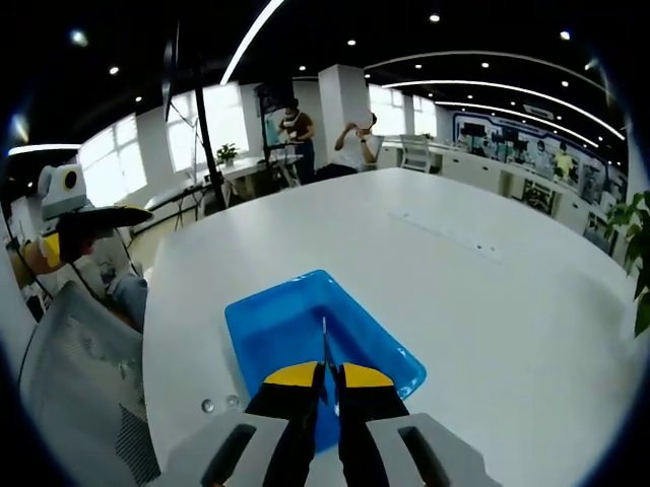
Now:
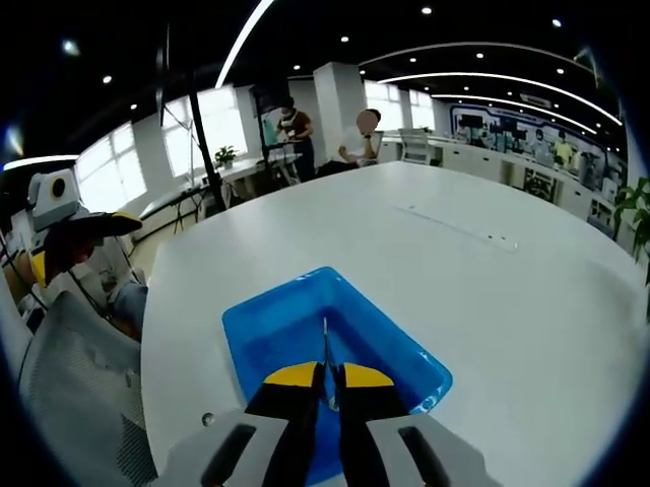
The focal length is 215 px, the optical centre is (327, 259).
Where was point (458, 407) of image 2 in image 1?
[435, 402]
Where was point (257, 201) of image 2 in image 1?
[257, 202]
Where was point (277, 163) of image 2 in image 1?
[278, 163]
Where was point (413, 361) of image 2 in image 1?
[392, 357]
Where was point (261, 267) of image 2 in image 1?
[260, 267]
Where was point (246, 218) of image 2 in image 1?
[245, 218]
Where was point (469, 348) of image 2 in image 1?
[449, 350]
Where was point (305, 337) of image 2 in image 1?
[298, 333]
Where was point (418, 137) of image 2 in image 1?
[420, 143]
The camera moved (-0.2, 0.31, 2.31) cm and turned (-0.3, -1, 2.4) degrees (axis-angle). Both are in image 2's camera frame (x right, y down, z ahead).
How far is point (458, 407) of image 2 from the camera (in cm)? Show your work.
Match in image 1: (435, 402)
Lens distortion: too large to triangulate
Depth ≈ 12.3 cm
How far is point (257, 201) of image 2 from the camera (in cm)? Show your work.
Match in image 1: (257, 202)
Lens distortion: small
With the camera's turn undone = (257, 202) rotated by (0.3, 1, -2.4) degrees = (259, 204)
Shift in y = 204 − 201 = 3 px, too small to triangulate
Depth ≈ 68.1 cm
